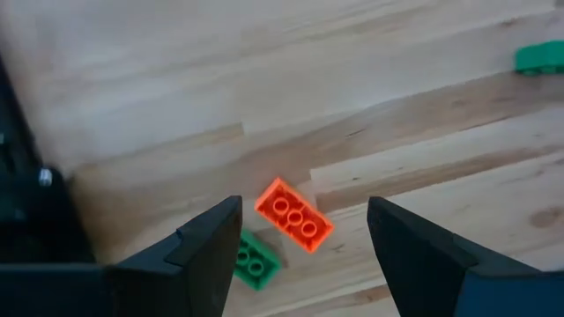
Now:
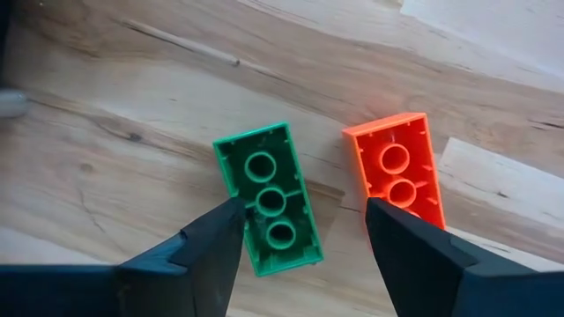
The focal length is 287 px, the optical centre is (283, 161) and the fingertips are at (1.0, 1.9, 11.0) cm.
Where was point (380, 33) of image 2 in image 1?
[244, 148]
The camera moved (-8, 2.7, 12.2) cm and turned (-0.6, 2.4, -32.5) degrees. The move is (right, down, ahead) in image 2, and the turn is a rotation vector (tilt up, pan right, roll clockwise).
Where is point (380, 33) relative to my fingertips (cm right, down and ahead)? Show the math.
Match in image 1: (244, 148)
Lens distortion: small
Corrected for the turn = (244, 148) rotated by (0.6, -2.4, 32.5) degrees = (246, 123)
Disparity in x = 246 - 380 = -134 px
Pixels from centre = 246 - 283 = -37 px
Depth = (focal length * move right - pixels from centre * move ahead) / disparity = (287 * (-8) - (-37) * 12.2) / (-134) = (-2296 - (-451.4)) / (-134) = -1844.6 / (-134) = 13.8 cm
Right of the camera = (x - centre x) * depth / focal length = (380 - 283) * 13.8 / 287 = 4.7 cm
Down from the camera = (y - centre y) * depth / focal length = (33 - 161) * 13.8 / 287 = -6.2 cm
From the fingertips = (right, down, depth) - fingertips = (4.7, -6.2, 13.8) - (1.0, 1.9, 11.0) = (3.7, -8.1, 2.8) cm
If I closed now, would that point be between the fingertips? no
